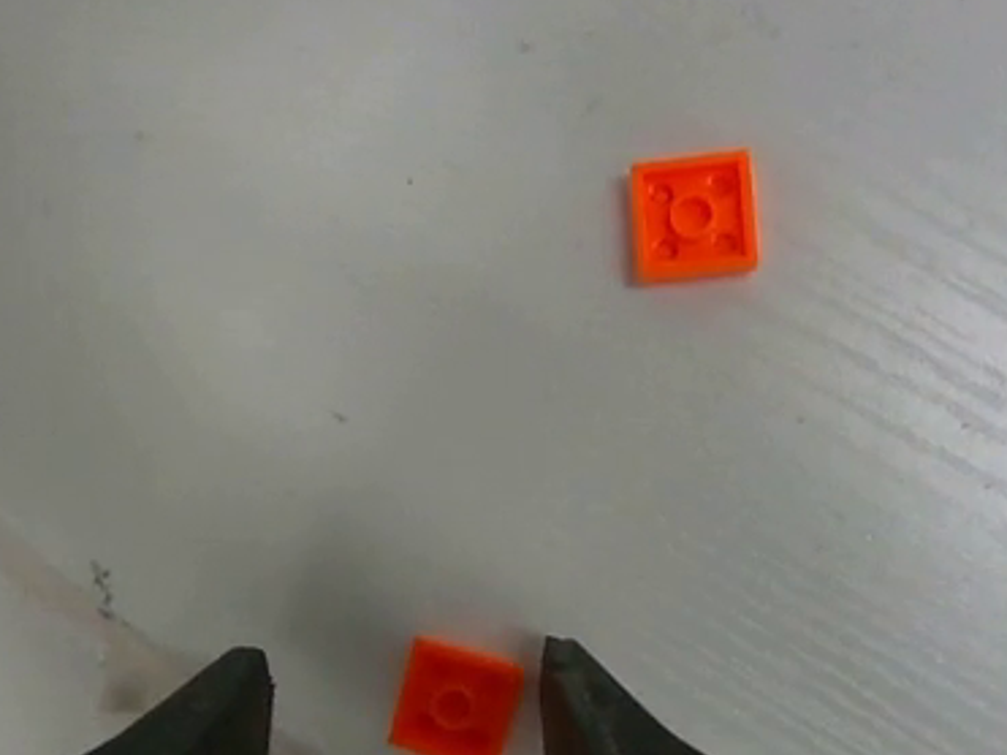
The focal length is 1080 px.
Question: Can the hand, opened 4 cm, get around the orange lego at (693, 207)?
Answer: Yes

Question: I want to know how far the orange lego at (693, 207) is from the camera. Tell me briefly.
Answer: Somewhere near 14.7 cm.

